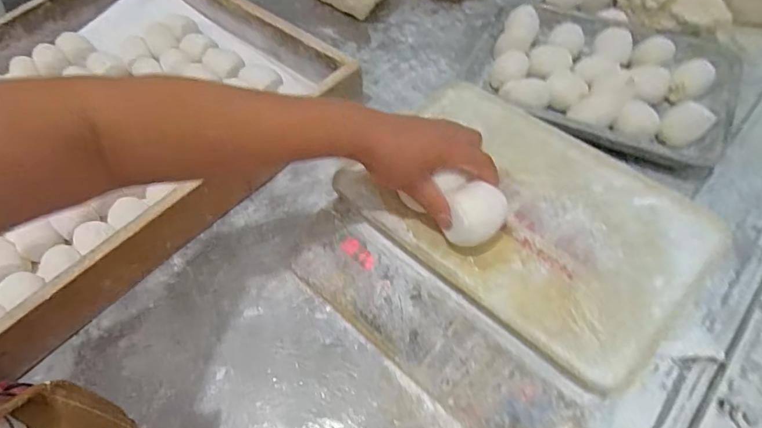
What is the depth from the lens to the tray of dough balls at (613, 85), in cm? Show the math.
Opposite edges: (488, 66), (734, 114)
Actual span across the line of sight ≈ 37.0 cm
Apparent span = √((734 - 488)² + (114 - 66)²) = 251 px
Focal length ≈ 440 px
Distance from the camera = focal length · actual span / apparent span = 440 · 37.0 / 251 = 64.9 cm
